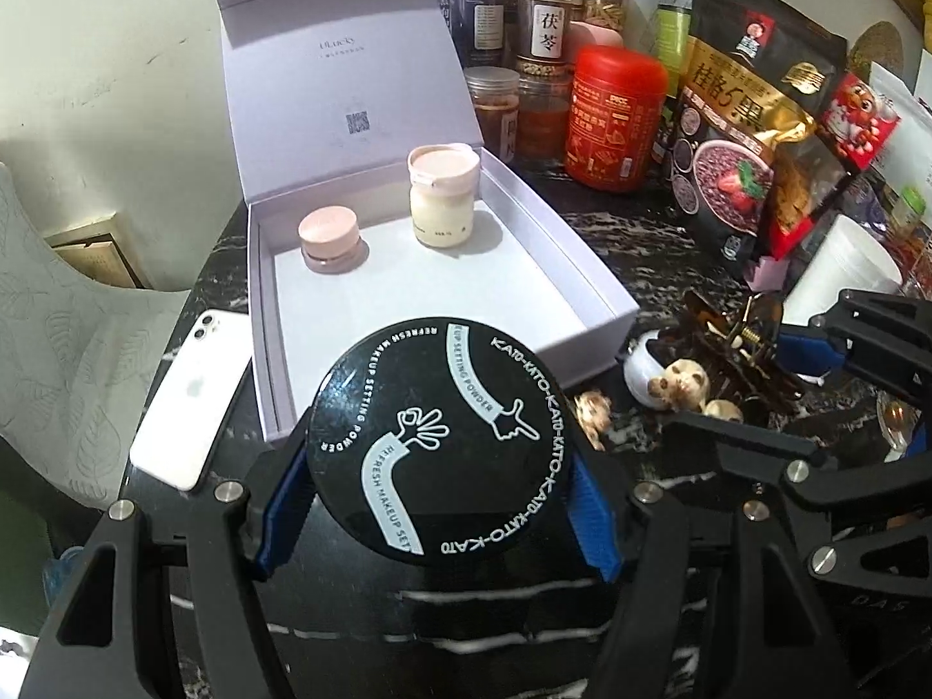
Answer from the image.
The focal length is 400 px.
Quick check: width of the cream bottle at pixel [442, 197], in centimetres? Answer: about 5 cm
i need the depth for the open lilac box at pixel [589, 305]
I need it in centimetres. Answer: about 27 cm
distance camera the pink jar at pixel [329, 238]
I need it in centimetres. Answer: about 30 cm
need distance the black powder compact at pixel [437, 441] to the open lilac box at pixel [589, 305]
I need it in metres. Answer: about 0.21 m
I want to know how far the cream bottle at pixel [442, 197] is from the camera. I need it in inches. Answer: about 12 in
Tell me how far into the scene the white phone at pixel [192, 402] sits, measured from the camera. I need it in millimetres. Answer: about 237 mm
